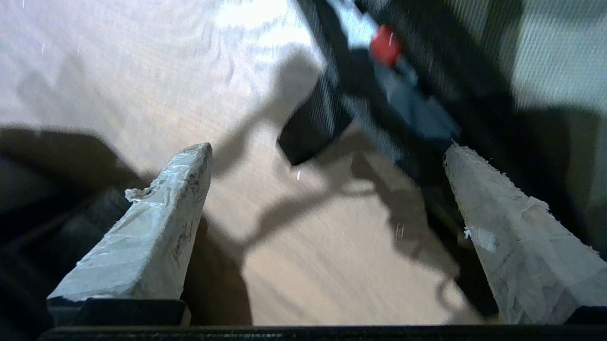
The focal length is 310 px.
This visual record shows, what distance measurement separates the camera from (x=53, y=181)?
38.7 cm

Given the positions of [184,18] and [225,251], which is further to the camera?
[225,251]

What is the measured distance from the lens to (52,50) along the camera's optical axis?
356 mm

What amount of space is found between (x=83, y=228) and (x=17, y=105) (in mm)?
263

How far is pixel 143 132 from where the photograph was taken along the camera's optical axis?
0.367 meters

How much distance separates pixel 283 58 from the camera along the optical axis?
0.946 feet

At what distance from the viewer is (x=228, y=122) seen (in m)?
0.330

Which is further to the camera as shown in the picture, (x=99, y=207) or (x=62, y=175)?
(x=62, y=175)

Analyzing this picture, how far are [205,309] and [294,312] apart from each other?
145mm

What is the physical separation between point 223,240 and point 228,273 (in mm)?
53

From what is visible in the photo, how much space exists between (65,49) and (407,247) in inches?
17.67

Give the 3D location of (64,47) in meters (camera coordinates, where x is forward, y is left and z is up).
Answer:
(0.350, 0.277, 0.143)

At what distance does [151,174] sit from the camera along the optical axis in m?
0.394

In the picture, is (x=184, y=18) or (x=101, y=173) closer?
(x=184, y=18)

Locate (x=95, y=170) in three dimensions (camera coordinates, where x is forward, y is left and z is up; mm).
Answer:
(408, 281, 1)

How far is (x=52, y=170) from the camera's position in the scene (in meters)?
0.427

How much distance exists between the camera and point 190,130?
347 mm

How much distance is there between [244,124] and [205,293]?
0.272m

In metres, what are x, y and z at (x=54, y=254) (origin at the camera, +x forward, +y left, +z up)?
(0.255, 0.211, -0.070)

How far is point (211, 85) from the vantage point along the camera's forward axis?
319 mm

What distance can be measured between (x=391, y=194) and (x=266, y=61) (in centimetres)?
18.1
